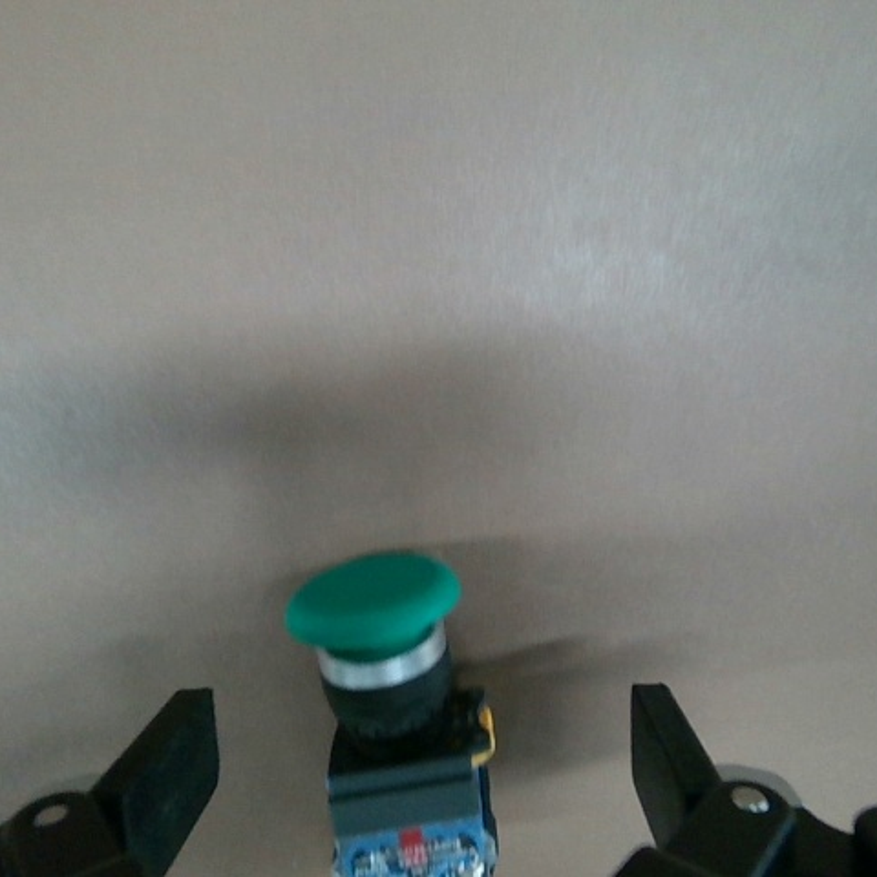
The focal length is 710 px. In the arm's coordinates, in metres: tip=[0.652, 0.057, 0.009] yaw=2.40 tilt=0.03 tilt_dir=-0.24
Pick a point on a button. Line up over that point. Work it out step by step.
Button: at (390, 702)
Where the gripper would land: (423, 698)
Error right in the image ≈ -0.008 m
Error up in the image ≈ 0.002 m
Image right, in the arm's axes = (cos(yaw), sin(yaw)) = (cos(2.40), sin(2.40)) = (-0.737, 0.675)
Image up, in the arm's axes = (-sin(yaw), cos(yaw)) = (-0.675, -0.737)
Move = error right · image right + error up · image up = -0.008 · (-0.737, 0.675) + 0.002 · (-0.675, -0.737) = (0.005, -0.007) m
New position = tip + move = (0.652, 0.057) + (0.005, -0.007) = (0.657, 0.050) m
Distance to move = √(0.005² + (-0.007)²) = 0.009 m
Lined up already (within 0.02 m)? 0.009 < 0.02, so yes
